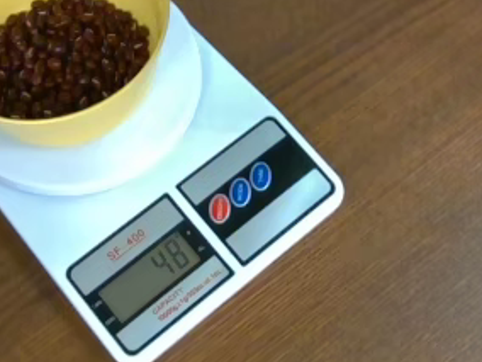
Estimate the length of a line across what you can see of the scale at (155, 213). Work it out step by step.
Real span ≈ 15.1 cm
Edge pixels: (29, 247), (244, 78)
Span in pixels = √((244 - 29)² + (247 - 78)²) = 273 px
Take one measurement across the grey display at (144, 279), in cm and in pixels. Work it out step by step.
Real span ≈ 5.2 cm
Edge pixels: (108, 308), (189, 245)
Span in pixels = √((189 - 108)² + (308 - 245)²) = 103 px
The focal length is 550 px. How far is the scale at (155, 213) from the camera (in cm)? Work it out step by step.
Depth = focal length × real span / span in pixels = 550 × 15.1 / 273 = 30.4 cm
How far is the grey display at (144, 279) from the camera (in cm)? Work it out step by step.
Depth = focal length × real span / span in pixels = 550 × 5.2 / 103 = 27.8 cm
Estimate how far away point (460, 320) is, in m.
0.29
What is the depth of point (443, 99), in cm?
33.1
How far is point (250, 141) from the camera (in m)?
0.30
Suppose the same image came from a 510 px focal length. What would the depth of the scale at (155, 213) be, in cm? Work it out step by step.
Depth = focal length × real span / span in pixels = 510 × 15.1 / 273 = 28.2 cm
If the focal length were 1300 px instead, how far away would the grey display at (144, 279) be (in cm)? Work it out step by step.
Depth = focal length × real span / span in pixels = 1300 × 5.2 / 103 = 65.6 cm
